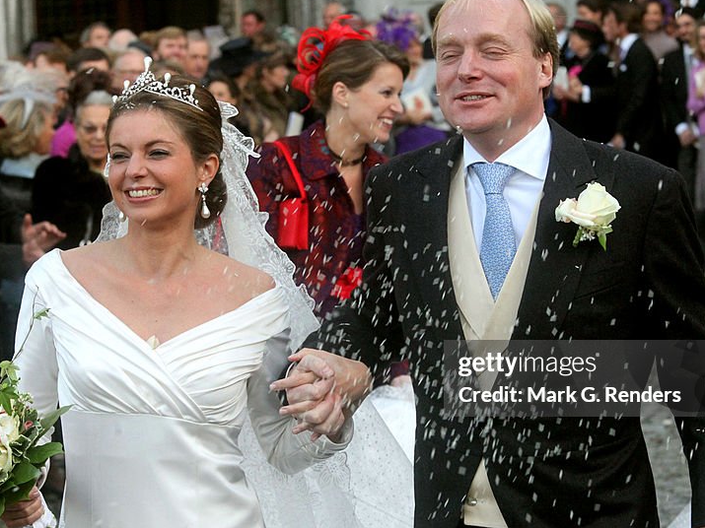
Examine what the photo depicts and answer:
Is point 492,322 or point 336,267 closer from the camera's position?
point 492,322

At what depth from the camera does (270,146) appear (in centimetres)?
641

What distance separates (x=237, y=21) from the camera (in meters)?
21.2

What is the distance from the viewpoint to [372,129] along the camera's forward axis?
21.2 ft

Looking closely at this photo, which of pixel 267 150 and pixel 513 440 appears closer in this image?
pixel 513 440

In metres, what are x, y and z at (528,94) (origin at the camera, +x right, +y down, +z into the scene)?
(0.44, -0.42, 3.71)

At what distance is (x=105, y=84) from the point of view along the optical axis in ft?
29.4

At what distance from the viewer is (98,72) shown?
913 cm

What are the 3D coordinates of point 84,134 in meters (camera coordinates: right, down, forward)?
(-1.49, -0.72, 8.25)

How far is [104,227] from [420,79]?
832 centimetres

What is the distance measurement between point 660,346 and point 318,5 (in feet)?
53.5

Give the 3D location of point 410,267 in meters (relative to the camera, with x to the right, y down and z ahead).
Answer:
(0.15, 0.01, 3.79)

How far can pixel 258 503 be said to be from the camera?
14.1 feet

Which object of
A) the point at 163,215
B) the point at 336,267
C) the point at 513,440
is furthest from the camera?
the point at 336,267

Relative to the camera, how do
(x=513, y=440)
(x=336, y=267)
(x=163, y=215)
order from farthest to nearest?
1. (x=336, y=267)
2. (x=163, y=215)
3. (x=513, y=440)

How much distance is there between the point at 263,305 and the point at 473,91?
1.03 metres

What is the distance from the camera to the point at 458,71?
3.67 m

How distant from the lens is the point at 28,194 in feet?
29.3

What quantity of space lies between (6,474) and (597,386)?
1.54 meters

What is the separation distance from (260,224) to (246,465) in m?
0.96

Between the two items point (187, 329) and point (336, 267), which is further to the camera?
point (336, 267)

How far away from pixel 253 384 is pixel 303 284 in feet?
5.68

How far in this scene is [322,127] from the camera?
6.48 m
